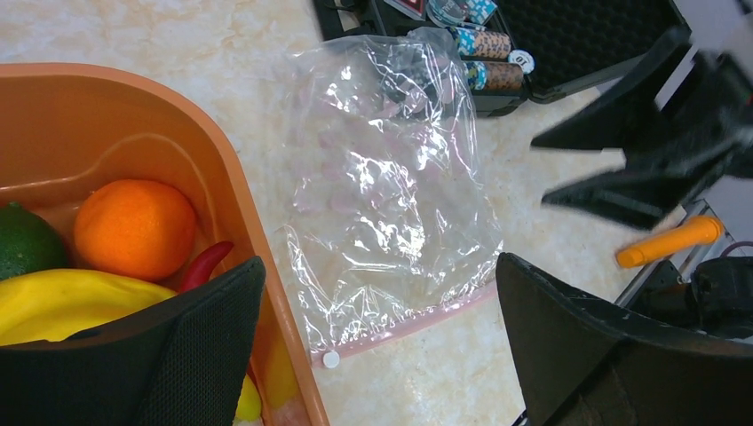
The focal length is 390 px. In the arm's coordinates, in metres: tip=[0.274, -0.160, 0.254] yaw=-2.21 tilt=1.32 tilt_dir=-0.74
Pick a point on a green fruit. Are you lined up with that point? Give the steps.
Green fruit: at (32, 246)
Where the gripper would land if it went straight down: (288, 335)
Gap right in the picture ≈ -0.176 m
Gap up in the picture ≈ 0.035 m
Picture right, in the arm's axes = (cos(yaw), sin(yaw)) = (cos(-2.21), sin(-2.21)) = (-0.597, -0.803)
Picture up, in the arm's axes = (-sin(yaw), cos(yaw)) = (0.803, -0.597)
Move = gap right × picture right + gap up × picture up = -0.176 × (-0.597, -0.803) + 0.035 × (0.803, -0.597) = (0.133, 0.120) m
New position = tip + move = (0.274, -0.160) + (0.133, 0.120) = (0.407, -0.040) m
Length of the move = √(0.133² + 0.120²) = 0.179 m
Lined up (within 0.02 m)? 0.179 ≥ 0.02, so no
